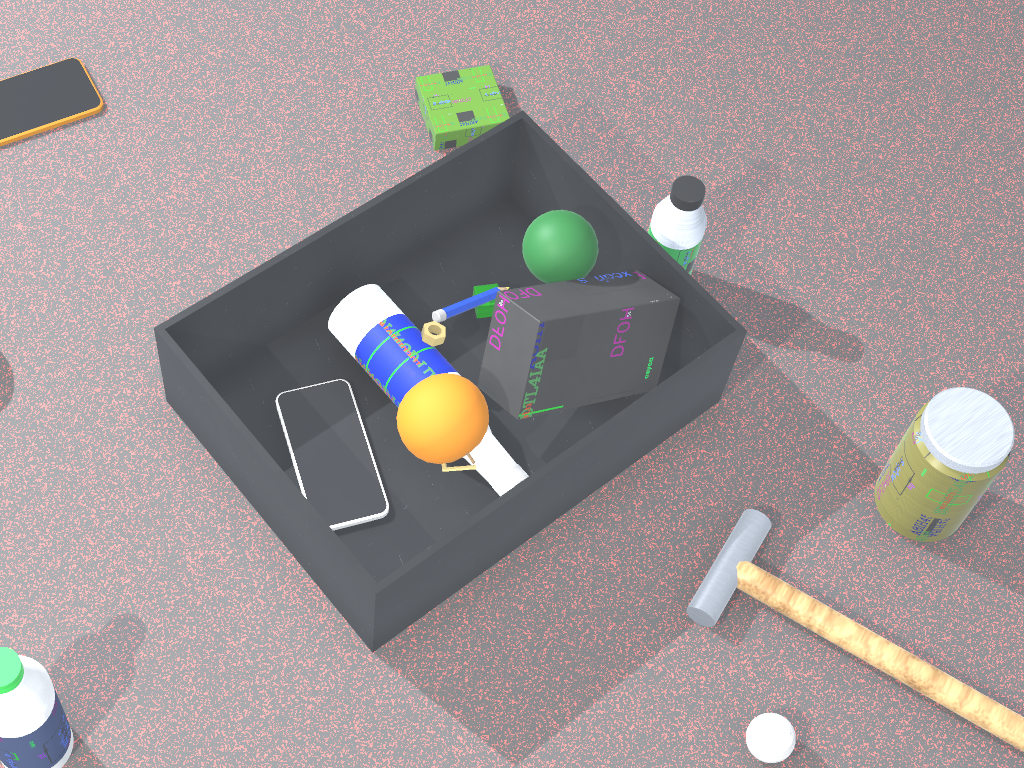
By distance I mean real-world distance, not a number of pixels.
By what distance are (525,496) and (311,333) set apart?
0.297 meters

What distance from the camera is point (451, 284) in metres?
1.541

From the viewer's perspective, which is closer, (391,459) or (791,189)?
(391,459)

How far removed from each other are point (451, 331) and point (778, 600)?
38.7 centimetres

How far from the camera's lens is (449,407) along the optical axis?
1313mm

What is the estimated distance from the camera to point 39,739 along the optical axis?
1.206 meters

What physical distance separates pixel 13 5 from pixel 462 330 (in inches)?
23.37

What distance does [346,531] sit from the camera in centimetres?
140.0

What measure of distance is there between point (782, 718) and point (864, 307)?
1.465 feet

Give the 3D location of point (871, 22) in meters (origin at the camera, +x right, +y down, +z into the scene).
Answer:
(0.389, -0.391, 1.770)

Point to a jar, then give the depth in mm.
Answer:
[944, 464], 1341 mm

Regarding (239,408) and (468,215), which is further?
(468,215)

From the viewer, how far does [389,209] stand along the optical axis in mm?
1458

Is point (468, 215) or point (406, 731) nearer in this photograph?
point (406, 731)

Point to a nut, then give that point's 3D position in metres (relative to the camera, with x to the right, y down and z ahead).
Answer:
[435, 330], at (-0.068, -0.047, 1.448)

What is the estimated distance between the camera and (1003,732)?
52.89 inches

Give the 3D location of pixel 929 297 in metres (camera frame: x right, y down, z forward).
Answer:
(0.405, -0.084, 1.588)

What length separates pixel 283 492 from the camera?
4.269ft

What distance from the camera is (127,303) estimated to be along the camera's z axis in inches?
59.07
